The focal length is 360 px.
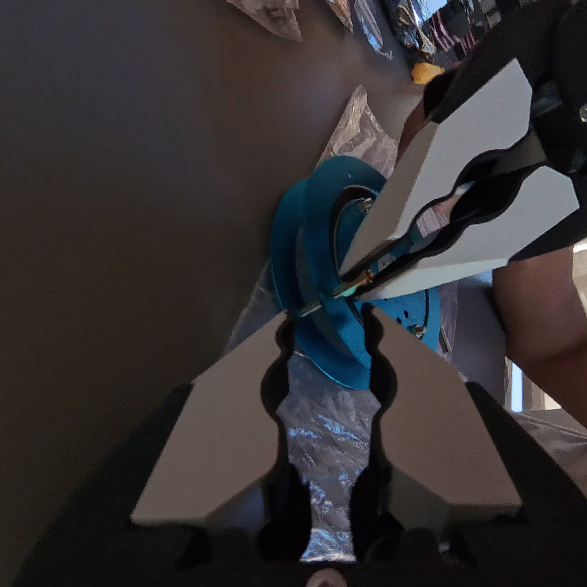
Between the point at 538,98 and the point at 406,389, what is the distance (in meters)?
0.135

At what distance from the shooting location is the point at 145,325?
121 mm

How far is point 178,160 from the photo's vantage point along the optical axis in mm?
151

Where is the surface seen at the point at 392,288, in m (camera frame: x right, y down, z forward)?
(0.040, -0.001, 0.139)

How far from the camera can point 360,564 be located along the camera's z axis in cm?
4.6

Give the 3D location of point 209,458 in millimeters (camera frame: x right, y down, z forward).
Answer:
(-17, 35, 71)

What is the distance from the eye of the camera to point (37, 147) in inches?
4.69

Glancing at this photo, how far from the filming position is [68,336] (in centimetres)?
10.6

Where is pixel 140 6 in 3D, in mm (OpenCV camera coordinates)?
(-56, -106, 162)

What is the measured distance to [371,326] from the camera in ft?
0.401

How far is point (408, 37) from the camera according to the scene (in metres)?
0.359

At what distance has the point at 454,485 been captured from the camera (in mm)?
60

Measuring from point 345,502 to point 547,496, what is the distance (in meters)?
0.116

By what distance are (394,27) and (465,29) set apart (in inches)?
6.29

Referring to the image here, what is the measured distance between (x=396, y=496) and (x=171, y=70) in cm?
17.3

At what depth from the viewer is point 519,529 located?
5.2 centimetres
